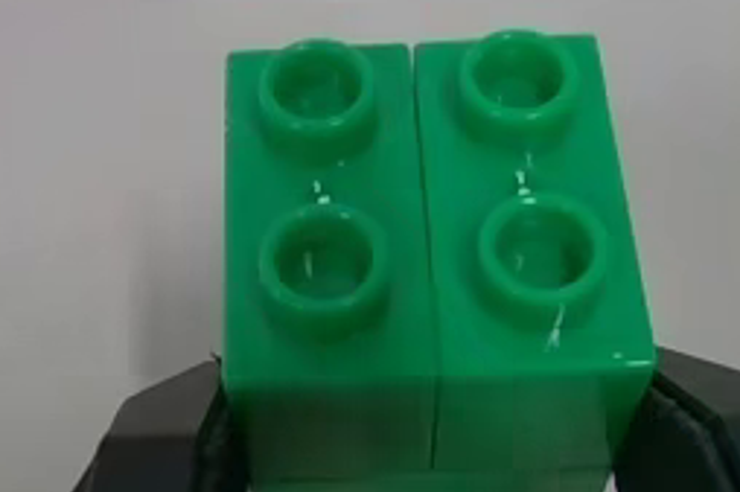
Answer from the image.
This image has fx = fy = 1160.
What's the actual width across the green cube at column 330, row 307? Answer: ~1.6 centimetres.
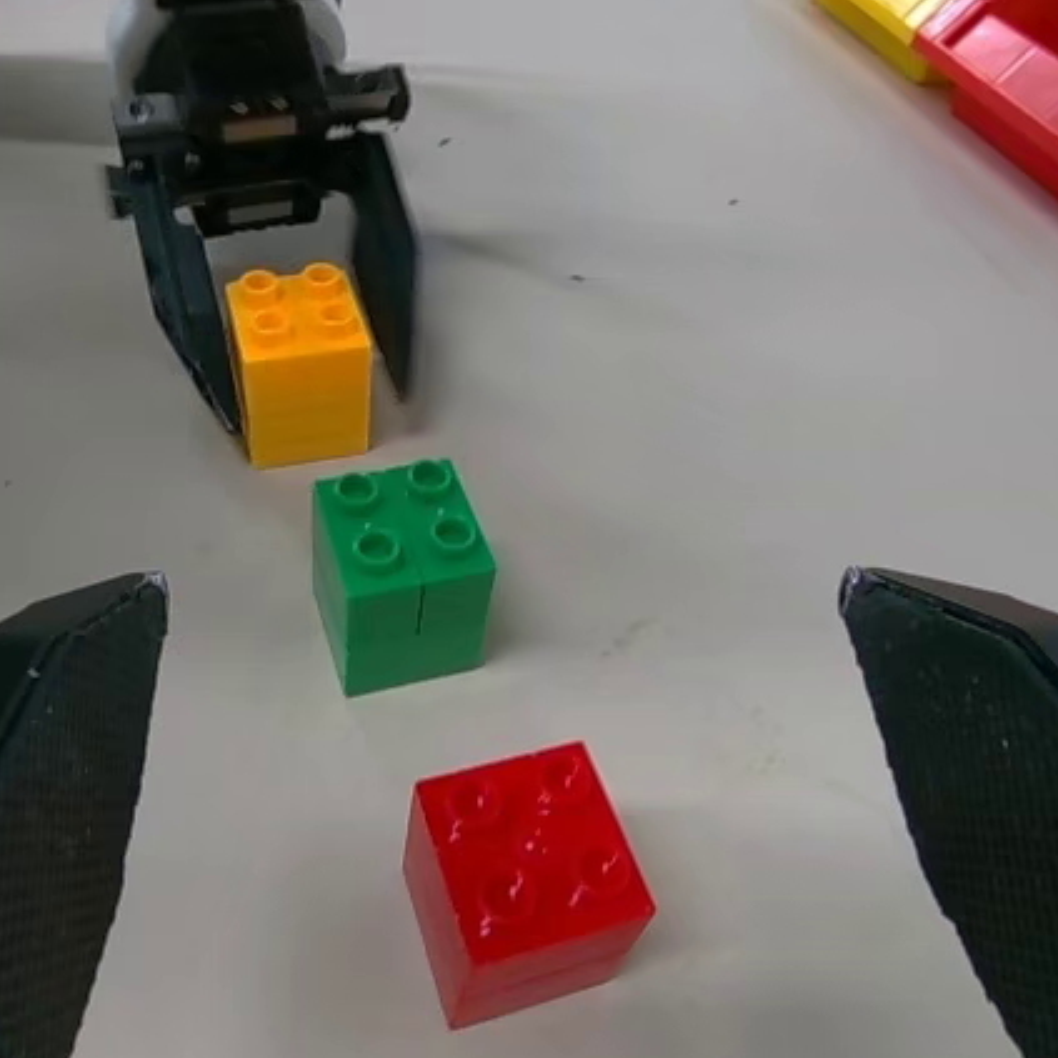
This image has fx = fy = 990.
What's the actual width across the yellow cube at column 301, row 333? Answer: ~3.2 centimetres.
